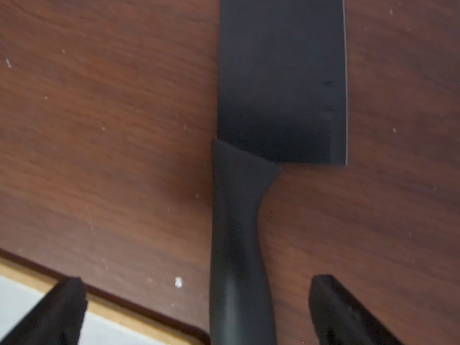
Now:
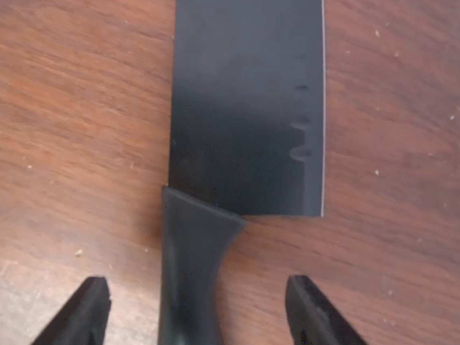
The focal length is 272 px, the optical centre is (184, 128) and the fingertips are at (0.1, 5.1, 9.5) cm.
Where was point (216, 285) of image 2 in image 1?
[258, 225]
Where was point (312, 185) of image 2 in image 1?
[337, 138]
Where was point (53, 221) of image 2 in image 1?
[122, 171]
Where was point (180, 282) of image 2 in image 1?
[228, 221]
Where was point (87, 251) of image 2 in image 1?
[149, 196]
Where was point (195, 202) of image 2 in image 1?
[240, 152]
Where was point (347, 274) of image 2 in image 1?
[370, 218]
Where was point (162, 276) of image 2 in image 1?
[212, 215]
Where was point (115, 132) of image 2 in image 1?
[171, 100]
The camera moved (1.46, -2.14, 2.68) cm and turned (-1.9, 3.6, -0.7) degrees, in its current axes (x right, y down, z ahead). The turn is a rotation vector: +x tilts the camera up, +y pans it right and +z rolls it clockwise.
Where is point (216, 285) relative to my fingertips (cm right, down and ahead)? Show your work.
Match in image 1: (258, 225)
Lens distortion: small
Corrected for the turn = (258, 225) rotated by (1.9, -3.6, 0.7) degrees = (238, 214)
Disparity in y = 214 - 285 = -71 px
Pixels from centre = 214 - 128 = 86 px
Depth = (focal length · move down - pixels from centre · move ahead) / disparity = (272 · (-2.14) - 86 · 2.68) / (-71) = (-582.08 - 230.48) / (-71) = -812.56 / (-71) = 11.4 cm
Right of the camera ≈ 1.4 cm
Down from the camera ≈ 6.2 cm
From the fingertips = (right, down, depth) - fingertips = (1.4, 6.2, 11.4) - (0.1, 5.1, 9.5) = (1.3, 1.1, 1.9) cm
Between the fingers? no
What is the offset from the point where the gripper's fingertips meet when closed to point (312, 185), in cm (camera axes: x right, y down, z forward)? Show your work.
Match in image 1: (337, 138)
Lens distortion: small
Corrected for the turn = (337, 138) rotated by (1.9, -3.6, 0.7) degrees = (315, 131)
Disparity in y = 131 - 185 = -54 px
Pixels from centre = 131 - 128 = 3 px
Depth = (focal length · move down - pixels from centre · move ahead) / disparity = (272 · (-2.14) - 3 · 2.68) / (-54) = (-582.08 - 8.04) / (-54) = -590.12 / (-54) = 10.9 cm
Right of the camera ≈ 5.1 cm
Down from the camera ≈ 2.1 cm
From the fingertips = (right, down, depth) - fingertips = (5.1, 2.1, 10.9) - (0.1, 5.1, 9.5) = (5.0, -3.0, 1.4) cm
Between the fingers? no
